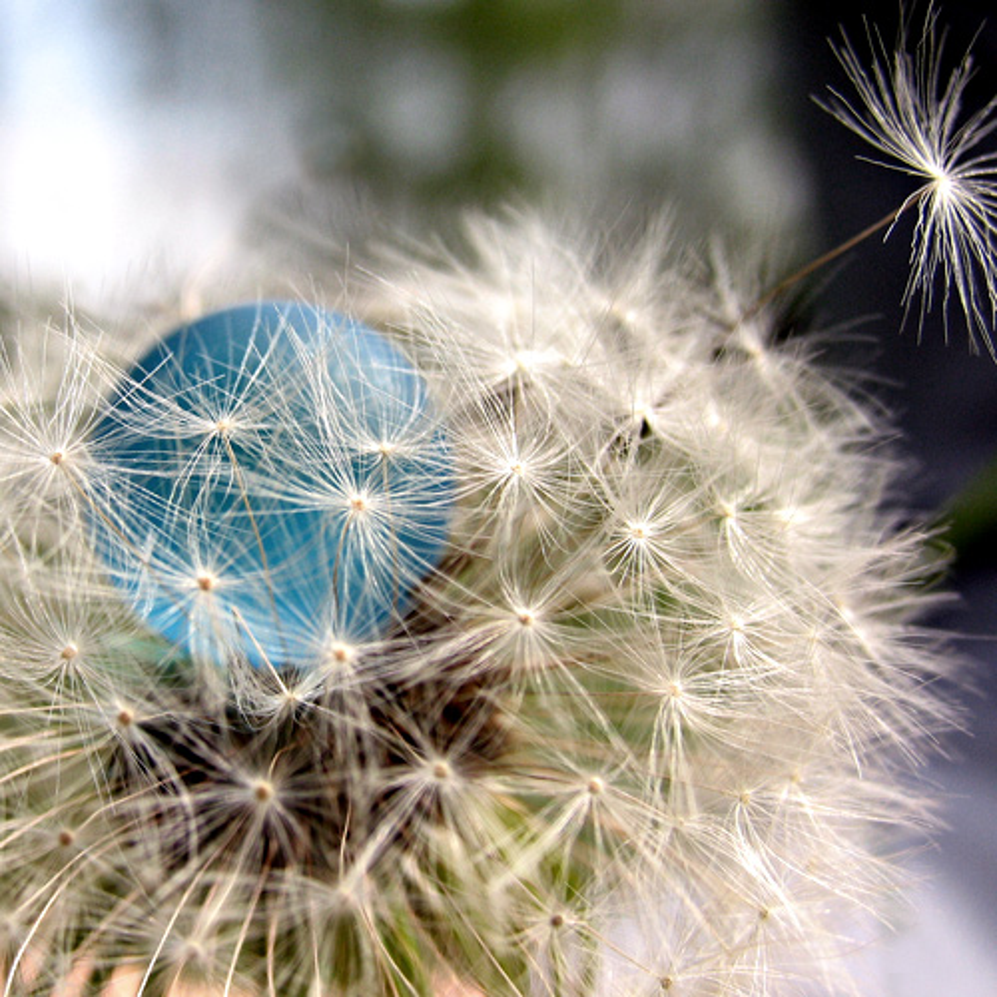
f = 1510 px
the blue glass ball span across: 0.6 inches.
range the dandelion stem at pixel (826, 258) to the blue glass ball at pixel (272, 485): 1.1 inches.
camera range to the blue glass ball: 2.5 inches.
estimated depth of the dandelion stem at pixel (826, 258): 2.7 inches.
